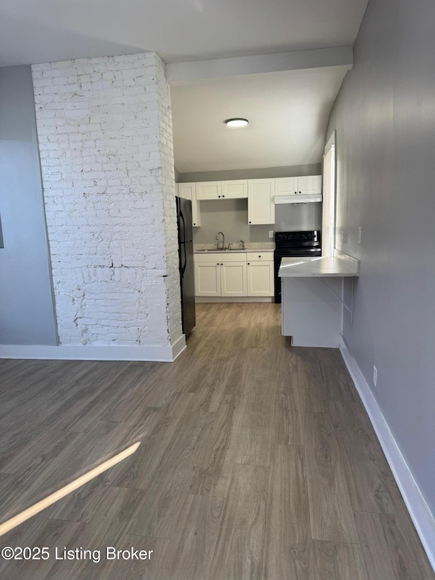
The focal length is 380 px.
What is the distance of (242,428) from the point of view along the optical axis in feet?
7.84

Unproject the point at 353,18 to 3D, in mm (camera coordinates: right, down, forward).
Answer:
(1013, -2016, 2824)

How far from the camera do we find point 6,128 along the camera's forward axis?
3.63 meters

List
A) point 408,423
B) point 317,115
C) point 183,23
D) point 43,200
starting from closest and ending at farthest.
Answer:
point 408,423 → point 183,23 → point 43,200 → point 317,115

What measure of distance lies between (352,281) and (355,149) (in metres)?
1.09

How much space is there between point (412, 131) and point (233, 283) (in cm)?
483

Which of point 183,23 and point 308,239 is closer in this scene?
point 183,23

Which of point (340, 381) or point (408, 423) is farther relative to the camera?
point (340, 381)

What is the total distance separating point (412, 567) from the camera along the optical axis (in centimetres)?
137

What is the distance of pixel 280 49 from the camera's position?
10.9 ft

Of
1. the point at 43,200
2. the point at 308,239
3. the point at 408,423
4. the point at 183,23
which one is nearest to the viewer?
the point at 408,423

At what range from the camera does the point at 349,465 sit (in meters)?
1.97

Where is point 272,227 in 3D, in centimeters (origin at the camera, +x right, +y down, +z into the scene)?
(99, -112, 677)

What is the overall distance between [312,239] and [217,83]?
3269 millimetres

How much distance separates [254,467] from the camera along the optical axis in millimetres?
1995

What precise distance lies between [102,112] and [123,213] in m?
0.92

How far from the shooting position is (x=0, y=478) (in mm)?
1979

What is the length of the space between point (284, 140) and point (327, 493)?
4982mm

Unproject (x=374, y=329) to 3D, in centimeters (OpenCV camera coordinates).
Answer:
(100, 25, 243)

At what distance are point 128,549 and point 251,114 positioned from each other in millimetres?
4571

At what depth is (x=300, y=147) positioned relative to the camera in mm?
5840

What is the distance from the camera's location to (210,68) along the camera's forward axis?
3480 millimetres

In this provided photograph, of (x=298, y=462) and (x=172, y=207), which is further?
(x=172, y=207)
